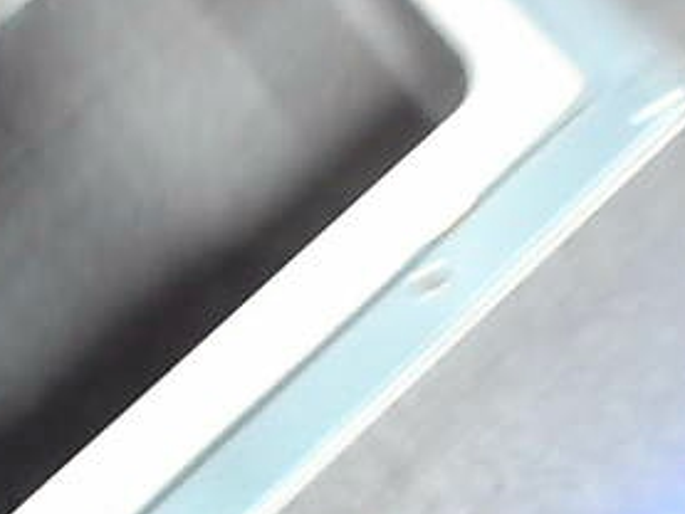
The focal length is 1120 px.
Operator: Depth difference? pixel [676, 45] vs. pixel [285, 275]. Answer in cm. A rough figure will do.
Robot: 8
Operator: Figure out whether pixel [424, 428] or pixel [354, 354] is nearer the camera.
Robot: pixel [354, 354]
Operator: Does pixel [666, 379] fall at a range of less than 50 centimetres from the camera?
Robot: yes
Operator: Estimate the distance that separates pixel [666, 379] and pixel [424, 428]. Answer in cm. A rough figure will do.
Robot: 8
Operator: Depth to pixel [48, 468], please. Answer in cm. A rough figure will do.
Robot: 30
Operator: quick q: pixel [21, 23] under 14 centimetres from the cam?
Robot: no
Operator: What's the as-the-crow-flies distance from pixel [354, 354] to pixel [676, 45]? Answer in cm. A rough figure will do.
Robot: 16
